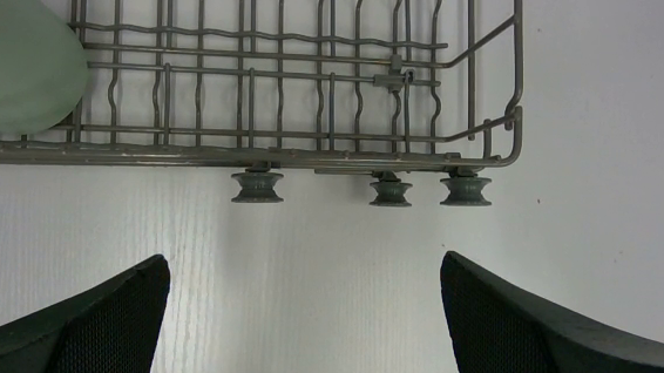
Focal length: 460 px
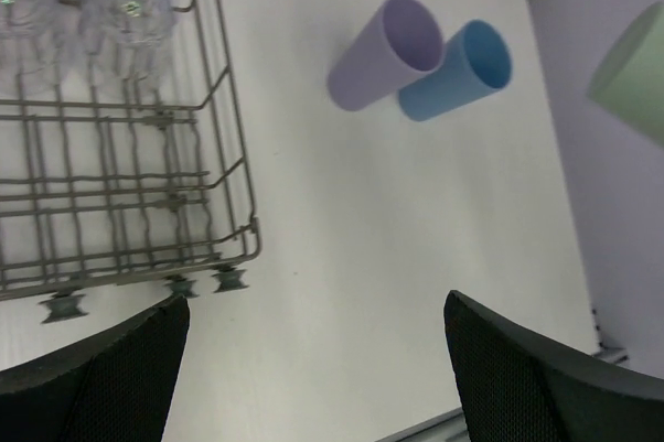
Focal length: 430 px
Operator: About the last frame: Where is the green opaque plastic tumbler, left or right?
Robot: Right.
